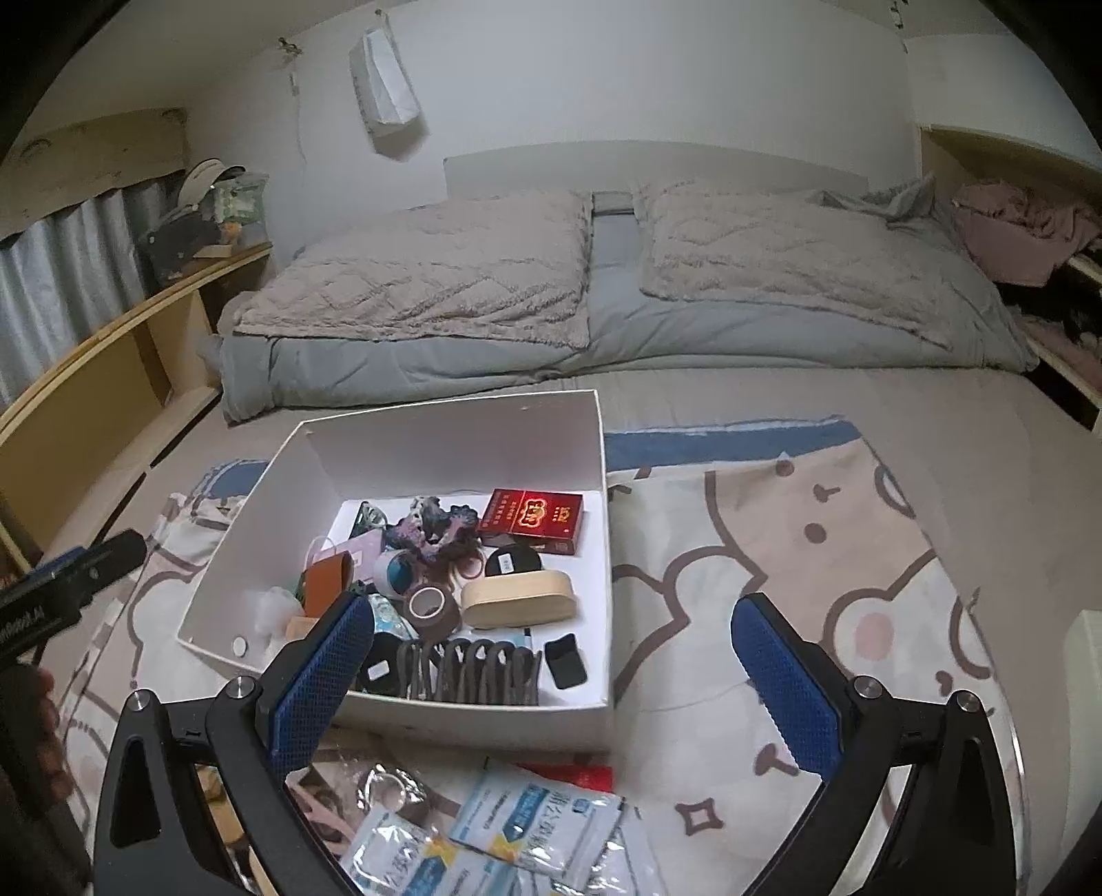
Input: Estimate the physical length of the red pack seen at (x=545, y=521) from the picture. Use cm.
Output: 9.0 centimetres
Input: What's the depth to the white box seen at (x=456, y=449)? Use cm.
Output: 40.3 centimetres
Input: Where along the depth axis is the cartoon-print blanket seen at (x=805, y=521), counting from the camera? Use cm.
Output: 36.6 centimetres
Input: Give me the depth of the red pack seen at (x=545, y=521). Use cm.
Output: 37.7 centimetres
